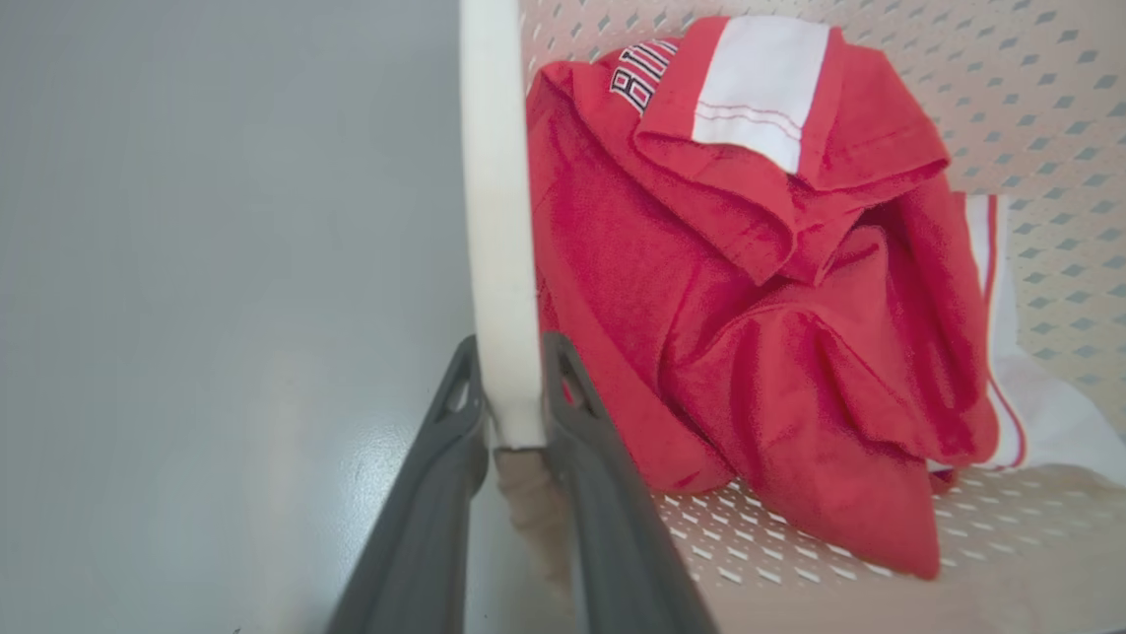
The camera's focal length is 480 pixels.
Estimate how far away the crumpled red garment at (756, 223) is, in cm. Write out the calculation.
True size: about 17.7 cm
Endpoints: (740, 19), (781, 515)
Size in the image = sqrt((781 - 740)^2 + (515 - 19)^2) = 498 px
Depth = focal length * true size / size in the image = 480 * 17.7 / 498 = 17.1 cm
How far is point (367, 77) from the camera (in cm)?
22.8
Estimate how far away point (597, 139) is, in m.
0.194
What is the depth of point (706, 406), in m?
0.172
